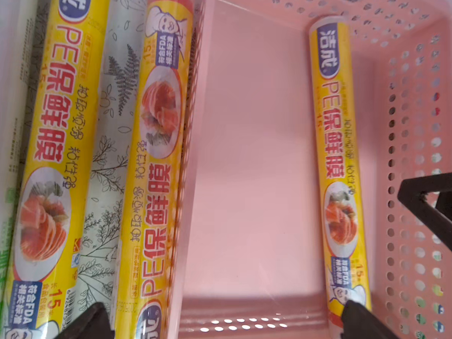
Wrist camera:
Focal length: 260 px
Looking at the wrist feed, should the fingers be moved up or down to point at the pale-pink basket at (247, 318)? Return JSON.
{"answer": "down"}
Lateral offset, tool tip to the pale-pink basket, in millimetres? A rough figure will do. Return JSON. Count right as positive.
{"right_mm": 16}
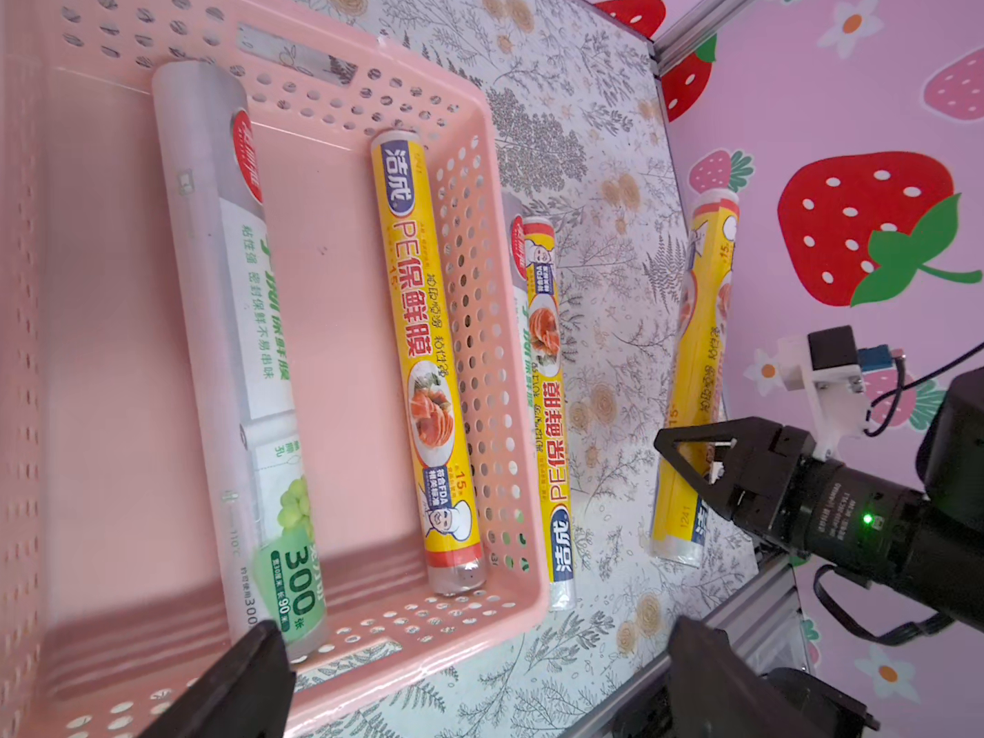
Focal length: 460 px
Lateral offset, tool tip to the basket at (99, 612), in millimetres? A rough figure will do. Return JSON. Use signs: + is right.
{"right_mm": -190}
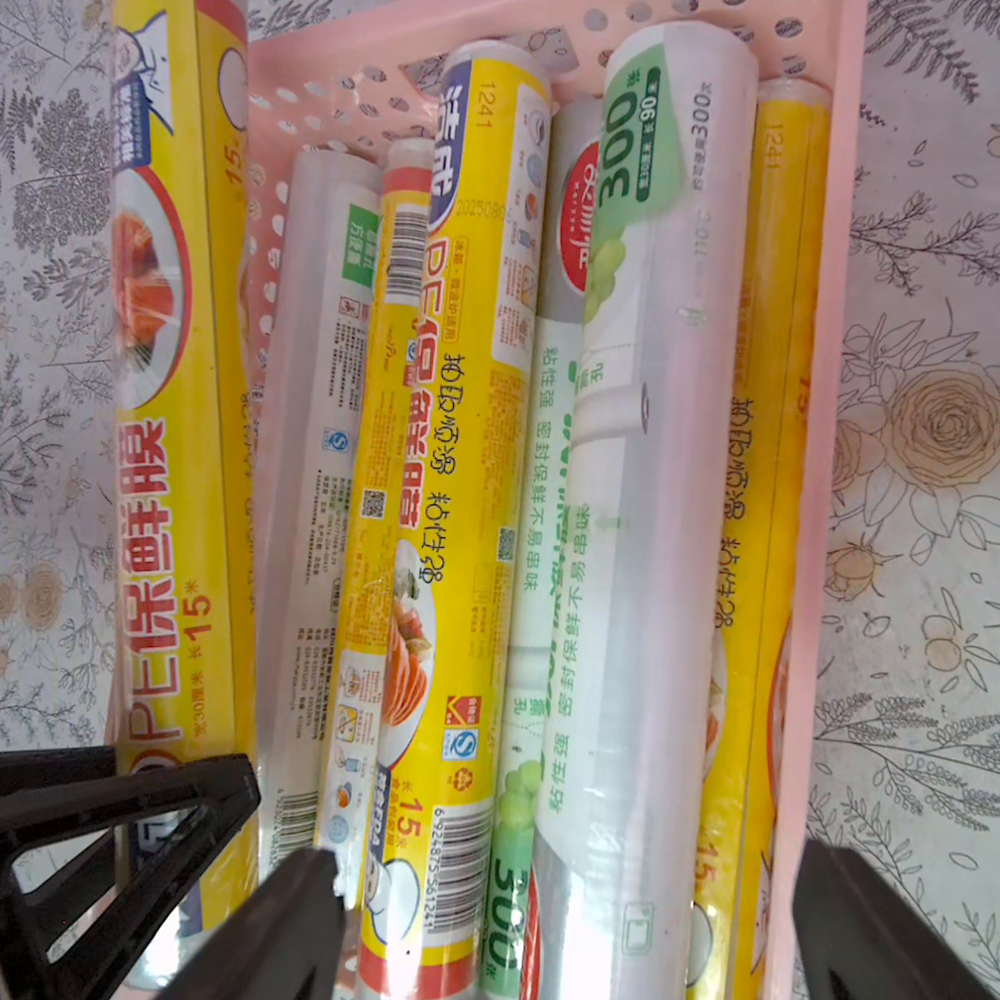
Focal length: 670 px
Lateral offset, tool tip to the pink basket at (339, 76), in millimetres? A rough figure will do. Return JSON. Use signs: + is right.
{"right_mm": -91}
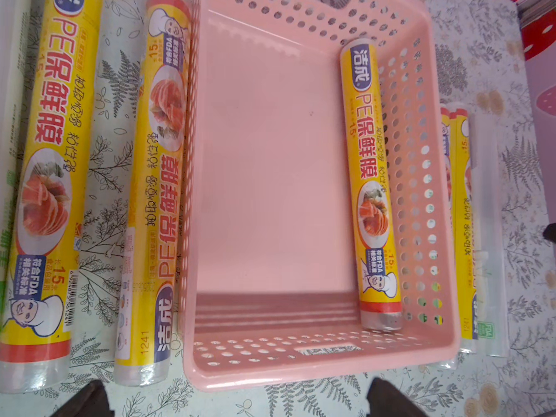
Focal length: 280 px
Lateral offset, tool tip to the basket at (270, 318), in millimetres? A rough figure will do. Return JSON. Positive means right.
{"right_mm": 26}
